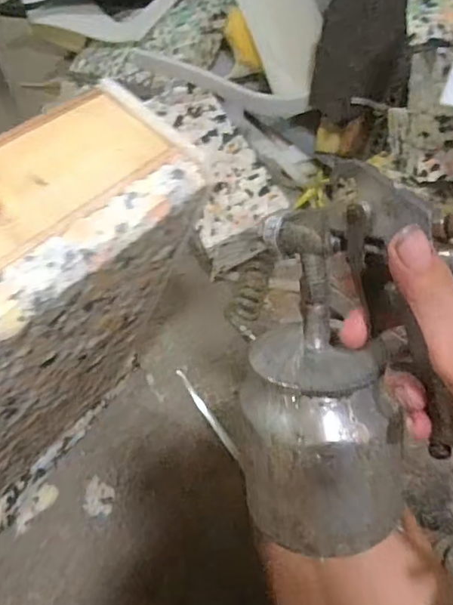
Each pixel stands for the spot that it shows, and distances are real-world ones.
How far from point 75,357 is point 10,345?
159mm

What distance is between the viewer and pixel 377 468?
1.102 feet

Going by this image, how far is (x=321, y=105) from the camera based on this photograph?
1113 millimetres

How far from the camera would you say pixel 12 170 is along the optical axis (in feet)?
1.350

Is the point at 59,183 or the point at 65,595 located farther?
the point at 65,595

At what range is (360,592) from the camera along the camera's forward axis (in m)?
0.447

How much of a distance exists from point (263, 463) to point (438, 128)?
0.599 m

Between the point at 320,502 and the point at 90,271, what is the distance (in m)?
0.212

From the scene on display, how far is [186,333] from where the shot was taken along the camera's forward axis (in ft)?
3.351

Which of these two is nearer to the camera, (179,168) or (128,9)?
(179,168)

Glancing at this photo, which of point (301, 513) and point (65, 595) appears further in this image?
point (65, 595)

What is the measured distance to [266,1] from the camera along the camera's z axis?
1207 mm

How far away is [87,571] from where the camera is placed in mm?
755

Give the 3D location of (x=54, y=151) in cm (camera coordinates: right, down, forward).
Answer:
(-13.1, -11.5, 43.1)

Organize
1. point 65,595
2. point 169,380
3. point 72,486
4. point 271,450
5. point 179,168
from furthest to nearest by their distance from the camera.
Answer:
1. point 169,380
2. point 72,486
3. point 65,595
4. point 179,168
5. point 271,450

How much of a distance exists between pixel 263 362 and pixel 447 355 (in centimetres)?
12.0

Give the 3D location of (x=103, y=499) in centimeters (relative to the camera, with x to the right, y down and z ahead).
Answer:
(-16.9, 27.0, 79.5)

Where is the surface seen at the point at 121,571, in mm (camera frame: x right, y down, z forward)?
(-136, 350, 758)

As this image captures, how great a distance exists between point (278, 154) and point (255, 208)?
421 mm

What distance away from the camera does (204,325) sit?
40.80 inches

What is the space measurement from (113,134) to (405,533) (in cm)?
39.4

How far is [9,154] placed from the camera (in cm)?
41.8

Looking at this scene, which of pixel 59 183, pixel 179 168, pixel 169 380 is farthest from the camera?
pixel 169 380
